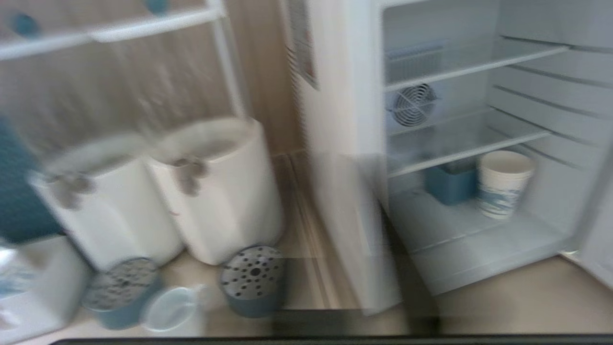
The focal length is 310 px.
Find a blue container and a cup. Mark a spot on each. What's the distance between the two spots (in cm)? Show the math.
Blue container: pixel (452, 187), depth ~ 54.2 cm
Cup: pixel (505, 166), depth ~ 50.7 cm
Offset across the image ~ 8.0 cm
Depth offset = 54.2 - 50.7 = 3.5 cm
Distance = sqrt(offset across the image**2 + depth offset**2) = sqrt(8.0**2 + 3.5**2) = 8.7 cm
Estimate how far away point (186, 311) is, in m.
0.483
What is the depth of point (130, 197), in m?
0.544
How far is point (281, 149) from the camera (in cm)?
89.9
